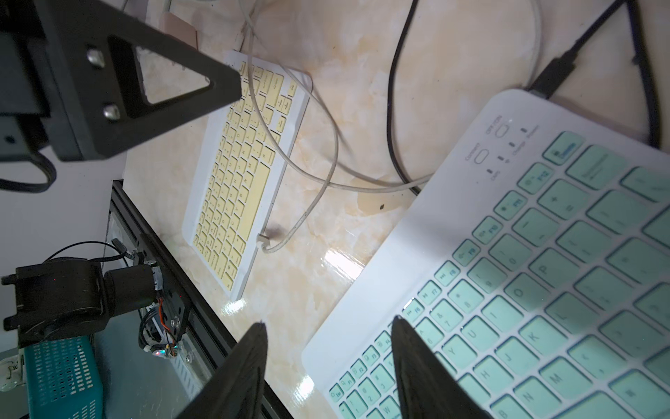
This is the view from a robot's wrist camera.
To line up with the green keyboard at 526,272, does the gripper go right or left?
right
If we moved the black plug at 555,75 instead of the camera, which way sideways would it need to go to be horizontally centred in the photo?
left
In the camera frame, which vertical direction should the end effector take to avoid the black plug at 555,75: down or up?
down
